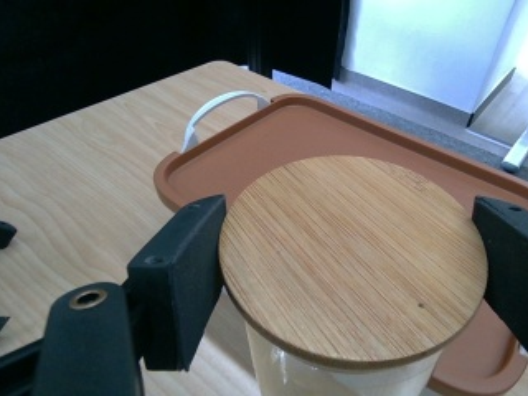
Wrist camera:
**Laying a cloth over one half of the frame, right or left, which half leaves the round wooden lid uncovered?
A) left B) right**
A

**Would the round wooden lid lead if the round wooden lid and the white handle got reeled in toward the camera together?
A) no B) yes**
B

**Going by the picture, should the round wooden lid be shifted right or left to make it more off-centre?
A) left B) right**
B

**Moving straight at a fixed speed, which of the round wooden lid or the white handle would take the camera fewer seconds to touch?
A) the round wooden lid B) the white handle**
A

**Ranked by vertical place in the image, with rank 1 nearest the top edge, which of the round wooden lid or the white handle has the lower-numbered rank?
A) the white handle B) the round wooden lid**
A

